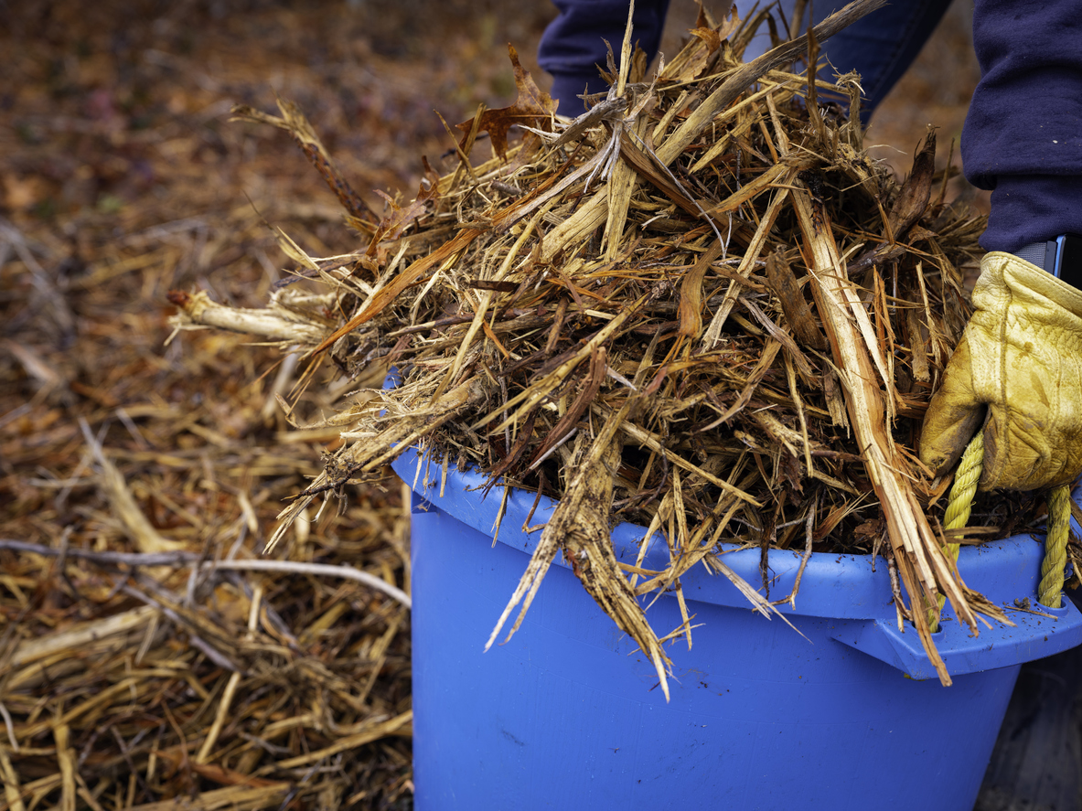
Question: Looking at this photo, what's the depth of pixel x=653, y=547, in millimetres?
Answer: 666 millimetres

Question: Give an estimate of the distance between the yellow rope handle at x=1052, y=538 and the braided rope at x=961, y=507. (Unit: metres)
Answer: 0.083 metres

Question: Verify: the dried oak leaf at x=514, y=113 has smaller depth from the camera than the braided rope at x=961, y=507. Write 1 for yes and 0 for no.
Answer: 0

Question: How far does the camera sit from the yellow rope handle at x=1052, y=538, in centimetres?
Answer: 70.8 centimetres

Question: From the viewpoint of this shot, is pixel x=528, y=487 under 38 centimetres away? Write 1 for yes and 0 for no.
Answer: 0

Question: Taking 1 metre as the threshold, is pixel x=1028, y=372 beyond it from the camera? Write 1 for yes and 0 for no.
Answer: 0

